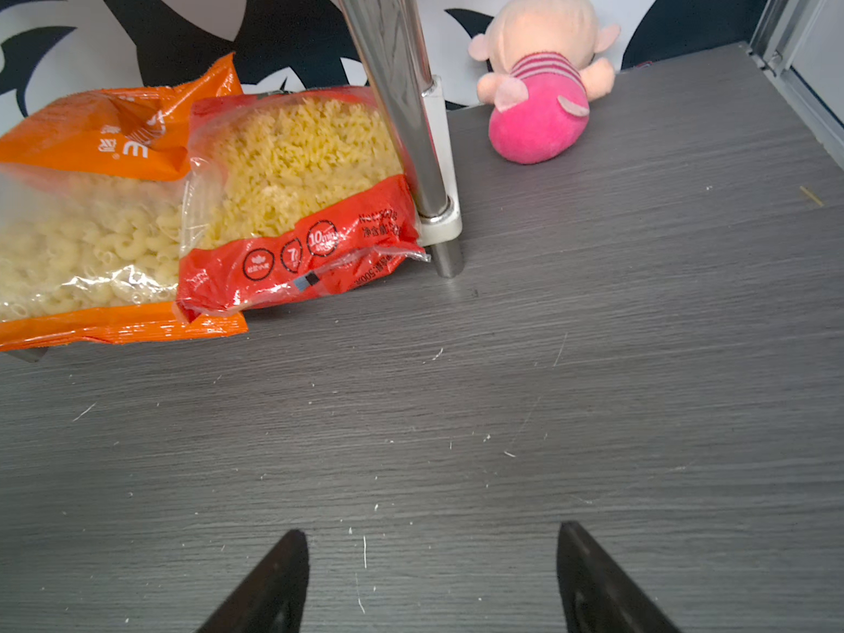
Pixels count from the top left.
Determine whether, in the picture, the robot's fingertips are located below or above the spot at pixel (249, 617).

above

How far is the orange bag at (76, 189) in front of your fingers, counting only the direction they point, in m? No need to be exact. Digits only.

0.23

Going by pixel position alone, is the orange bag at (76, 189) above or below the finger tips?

above

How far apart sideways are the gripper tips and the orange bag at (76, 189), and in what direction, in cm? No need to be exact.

left by 26

